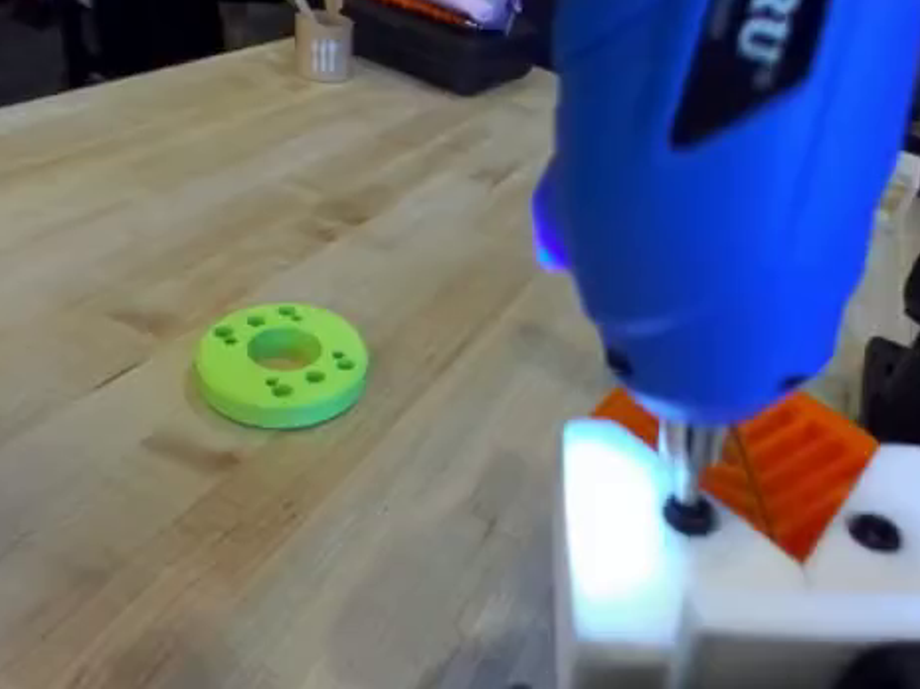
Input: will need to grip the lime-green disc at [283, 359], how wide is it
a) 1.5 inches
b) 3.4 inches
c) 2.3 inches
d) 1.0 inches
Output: b
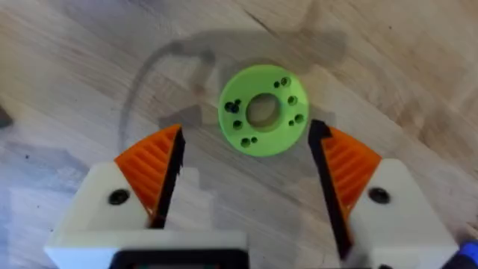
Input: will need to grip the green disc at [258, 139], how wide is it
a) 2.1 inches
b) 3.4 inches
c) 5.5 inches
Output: b
